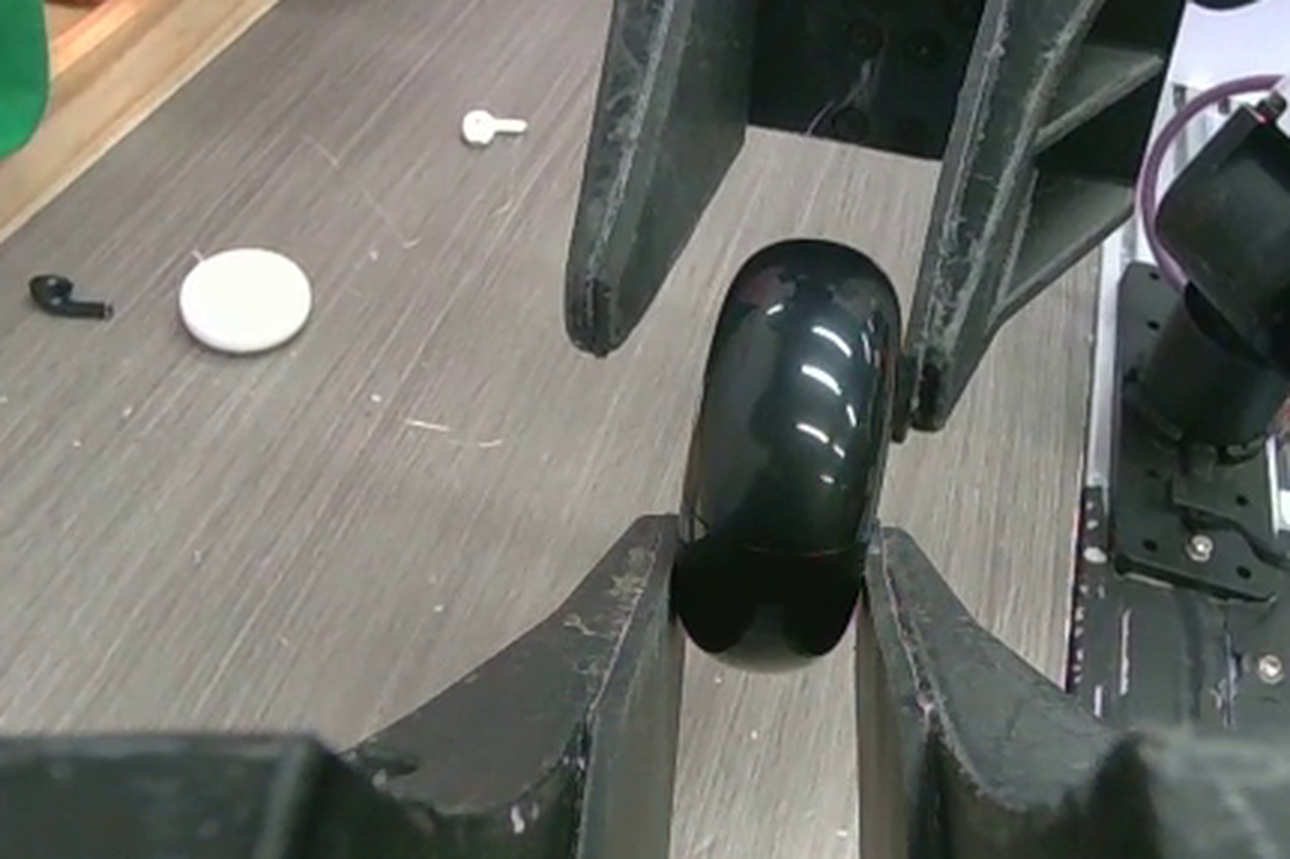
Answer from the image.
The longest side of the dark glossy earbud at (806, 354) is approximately 1.8 inches.
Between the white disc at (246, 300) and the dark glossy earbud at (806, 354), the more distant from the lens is the white disc.
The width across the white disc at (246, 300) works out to 1.9 inches.
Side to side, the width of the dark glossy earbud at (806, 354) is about 0.8 inches.
